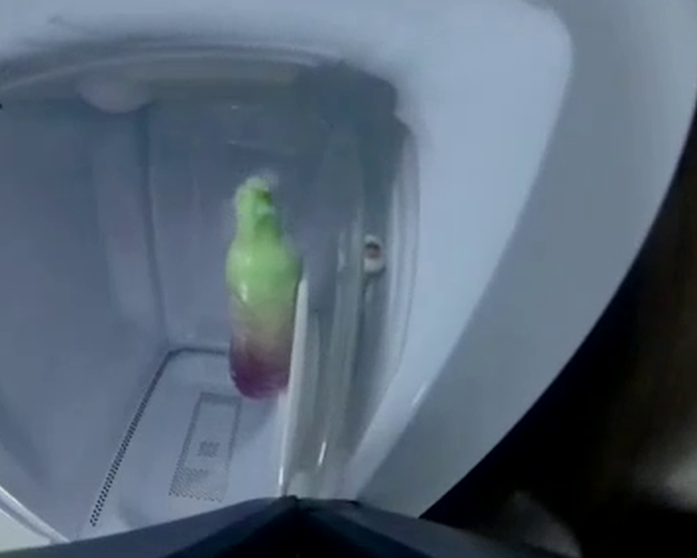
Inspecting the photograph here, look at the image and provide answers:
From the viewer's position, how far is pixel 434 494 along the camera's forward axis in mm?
86

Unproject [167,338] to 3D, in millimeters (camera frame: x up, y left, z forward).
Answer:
(-64, 214, 308)

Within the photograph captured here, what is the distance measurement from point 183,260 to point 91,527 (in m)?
0.258

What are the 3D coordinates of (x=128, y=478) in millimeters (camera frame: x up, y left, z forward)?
(-162, 186, 171)

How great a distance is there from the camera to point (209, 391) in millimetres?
305

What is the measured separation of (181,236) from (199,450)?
0.216m

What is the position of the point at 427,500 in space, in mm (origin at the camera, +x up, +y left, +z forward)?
(-78, -32, 89)

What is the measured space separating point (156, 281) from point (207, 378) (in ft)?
0.427

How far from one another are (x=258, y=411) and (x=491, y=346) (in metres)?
0.301

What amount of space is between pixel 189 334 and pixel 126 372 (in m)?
0.100

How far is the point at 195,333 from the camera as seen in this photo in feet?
1.059

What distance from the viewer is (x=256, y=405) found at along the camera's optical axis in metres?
0.307

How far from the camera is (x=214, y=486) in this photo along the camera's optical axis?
20.7 centimetres

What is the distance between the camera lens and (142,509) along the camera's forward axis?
0.155 m

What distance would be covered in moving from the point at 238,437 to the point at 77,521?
17.5cm

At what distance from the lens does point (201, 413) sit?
276 millimetres

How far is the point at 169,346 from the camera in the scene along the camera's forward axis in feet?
1.019

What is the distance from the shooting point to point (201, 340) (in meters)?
0.330
